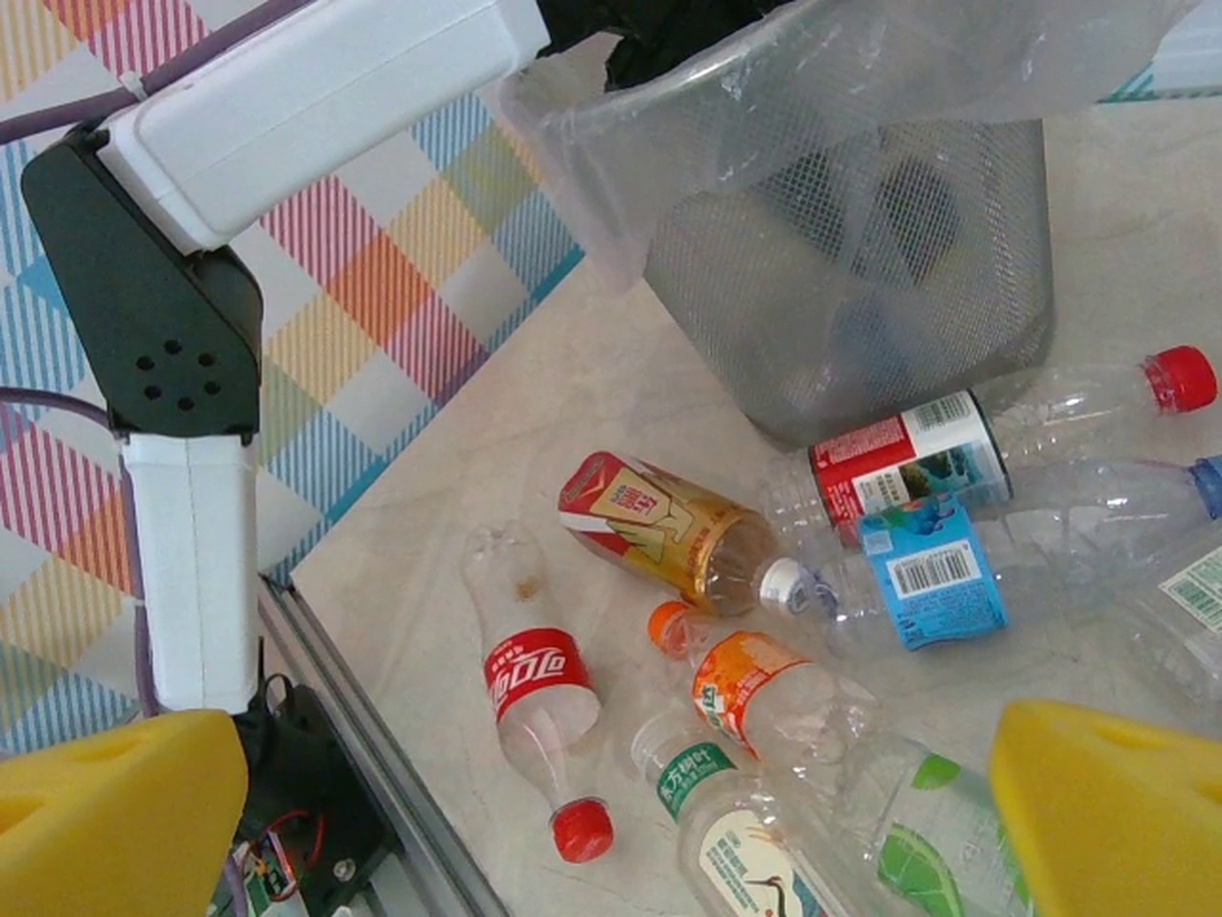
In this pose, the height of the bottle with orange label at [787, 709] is 60 millimeters.
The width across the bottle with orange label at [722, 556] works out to 59 millimeters.
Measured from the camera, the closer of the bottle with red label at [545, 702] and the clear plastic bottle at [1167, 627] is the clear plastic bottle.
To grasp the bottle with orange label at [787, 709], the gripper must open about 53 millimeters.
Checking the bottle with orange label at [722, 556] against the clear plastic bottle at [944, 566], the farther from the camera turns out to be the bottle with orange label.
